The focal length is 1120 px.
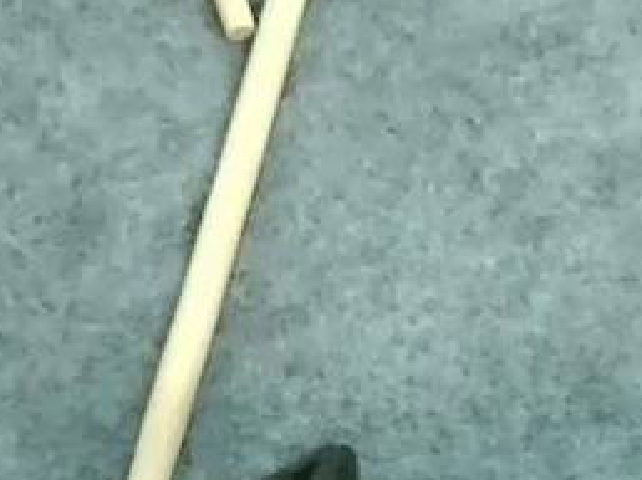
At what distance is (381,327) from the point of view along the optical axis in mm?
166

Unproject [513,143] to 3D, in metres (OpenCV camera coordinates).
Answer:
(0.030, -0.015, 0.173)

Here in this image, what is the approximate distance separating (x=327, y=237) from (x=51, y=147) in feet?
0.15

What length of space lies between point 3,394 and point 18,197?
1.23 inches

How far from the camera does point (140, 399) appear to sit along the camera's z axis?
167 mm

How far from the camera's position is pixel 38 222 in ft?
0.59

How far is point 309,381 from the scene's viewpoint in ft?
0.54

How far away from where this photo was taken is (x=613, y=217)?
0.546ft

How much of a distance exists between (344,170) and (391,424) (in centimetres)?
4.1

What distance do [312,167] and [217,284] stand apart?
0.02m

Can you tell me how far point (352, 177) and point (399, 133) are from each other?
10 millimetres

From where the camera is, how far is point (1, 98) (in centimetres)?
18.8

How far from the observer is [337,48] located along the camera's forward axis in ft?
0.60

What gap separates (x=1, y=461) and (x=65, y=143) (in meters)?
0.05

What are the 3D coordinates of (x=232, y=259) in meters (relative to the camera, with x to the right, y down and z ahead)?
(-0.013, 0.003, 0.172)

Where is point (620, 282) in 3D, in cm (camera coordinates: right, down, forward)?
(4.4, 0.6, 16.3)

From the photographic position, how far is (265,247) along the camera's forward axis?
174 millimetres

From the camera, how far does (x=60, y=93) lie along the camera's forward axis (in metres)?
0.19
